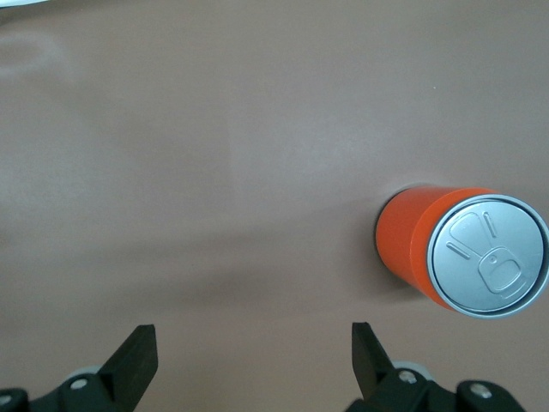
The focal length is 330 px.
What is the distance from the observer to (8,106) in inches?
23.82

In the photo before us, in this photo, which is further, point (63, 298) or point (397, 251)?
point (63, 298)

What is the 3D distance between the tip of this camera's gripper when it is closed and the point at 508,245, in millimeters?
389

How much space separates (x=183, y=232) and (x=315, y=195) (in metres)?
0.26

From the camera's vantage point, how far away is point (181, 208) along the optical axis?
2.023ft

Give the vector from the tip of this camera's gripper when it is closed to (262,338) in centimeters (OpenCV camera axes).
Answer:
(-1.7, 19.2, 47.1)

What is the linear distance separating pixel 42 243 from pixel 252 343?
0.44 metres

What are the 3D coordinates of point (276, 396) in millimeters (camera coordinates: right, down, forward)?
(0, 371, 644)

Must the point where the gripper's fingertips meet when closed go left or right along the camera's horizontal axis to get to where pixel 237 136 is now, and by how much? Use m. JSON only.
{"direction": "left", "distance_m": 0.061}

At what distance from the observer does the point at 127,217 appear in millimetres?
618

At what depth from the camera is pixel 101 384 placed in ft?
0.36

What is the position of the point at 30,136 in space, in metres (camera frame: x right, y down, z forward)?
(-0.456, -0.130, 0.608)

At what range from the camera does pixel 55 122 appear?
60.6cm

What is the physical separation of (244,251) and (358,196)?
0.24 m

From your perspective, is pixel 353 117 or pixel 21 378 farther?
pixel 21 378

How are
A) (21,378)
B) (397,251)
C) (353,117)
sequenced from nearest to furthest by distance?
1. (397,251)
2. (353,117)
3. (21,378)

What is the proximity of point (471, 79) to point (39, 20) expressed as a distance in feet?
2.58

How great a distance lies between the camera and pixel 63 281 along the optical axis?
0.63m

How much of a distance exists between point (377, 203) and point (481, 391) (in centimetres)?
53.2

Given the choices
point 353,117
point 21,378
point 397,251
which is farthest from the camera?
point 21,378

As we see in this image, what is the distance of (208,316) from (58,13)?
61.6 cm

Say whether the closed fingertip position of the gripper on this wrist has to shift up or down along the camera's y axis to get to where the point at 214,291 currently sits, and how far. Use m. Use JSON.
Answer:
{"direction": "down", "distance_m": 0.100}

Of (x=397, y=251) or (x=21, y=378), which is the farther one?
(x=21, y=378)

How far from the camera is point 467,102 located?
1.960 feet

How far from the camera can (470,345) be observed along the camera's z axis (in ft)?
2.08

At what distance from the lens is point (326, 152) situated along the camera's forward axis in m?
0.61

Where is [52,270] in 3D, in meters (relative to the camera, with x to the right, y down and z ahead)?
(-0.426, 0.121, 0.625)
